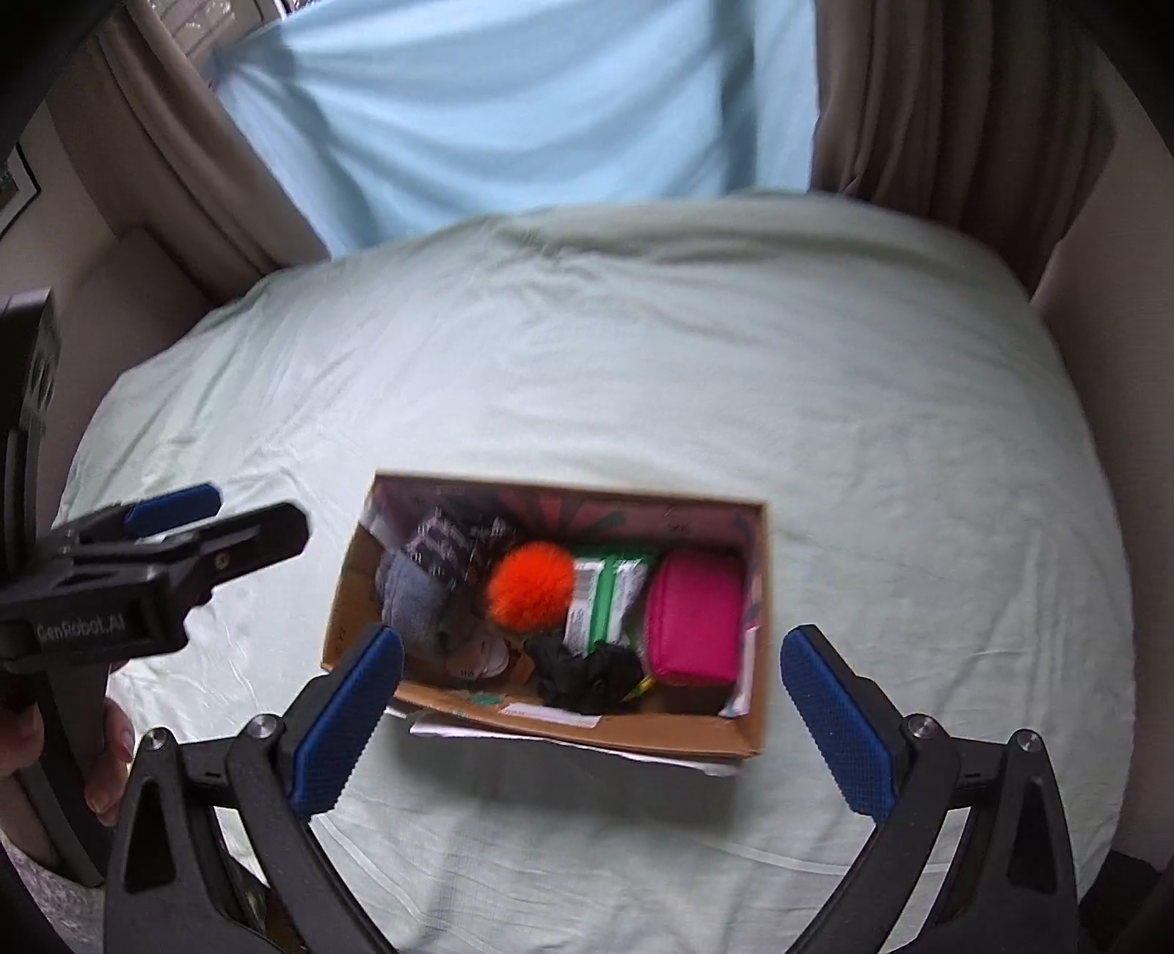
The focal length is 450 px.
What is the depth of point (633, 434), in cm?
44.0
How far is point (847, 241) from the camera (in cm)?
47.8
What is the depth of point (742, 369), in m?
0.452
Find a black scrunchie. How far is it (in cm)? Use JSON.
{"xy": [582, 674], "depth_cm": 28.6}
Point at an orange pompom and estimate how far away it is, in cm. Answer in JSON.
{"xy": [529, 585], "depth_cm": 31.4}
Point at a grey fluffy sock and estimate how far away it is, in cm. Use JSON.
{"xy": [412, 595], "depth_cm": 32.0}
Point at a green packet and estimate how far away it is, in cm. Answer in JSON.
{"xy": [604, 599], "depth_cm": 32.0}
